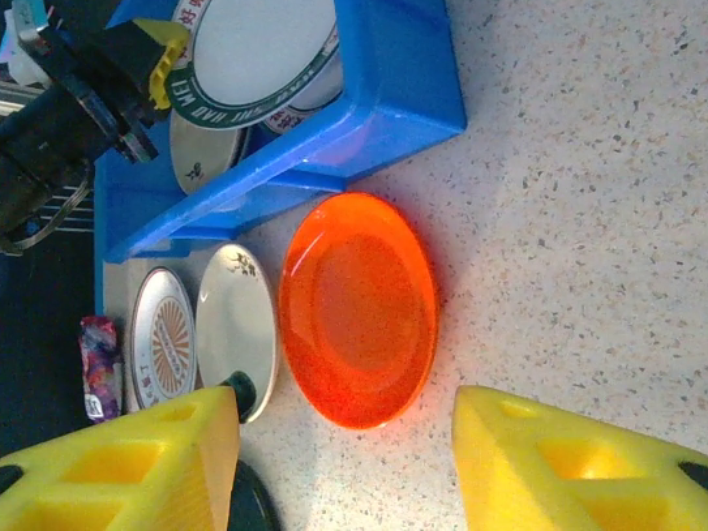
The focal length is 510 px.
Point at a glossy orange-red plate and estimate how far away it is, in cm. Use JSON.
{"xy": [356, 286], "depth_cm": 34.7}
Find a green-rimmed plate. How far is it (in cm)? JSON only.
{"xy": [254, 8], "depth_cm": 35.0}
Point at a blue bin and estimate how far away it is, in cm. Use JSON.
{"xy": [400, 106], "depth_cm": 23.9}
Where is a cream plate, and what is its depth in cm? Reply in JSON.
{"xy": [235, 312], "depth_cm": 47.2}
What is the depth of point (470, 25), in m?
0.292
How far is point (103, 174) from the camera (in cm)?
48.8
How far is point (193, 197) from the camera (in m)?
0.327
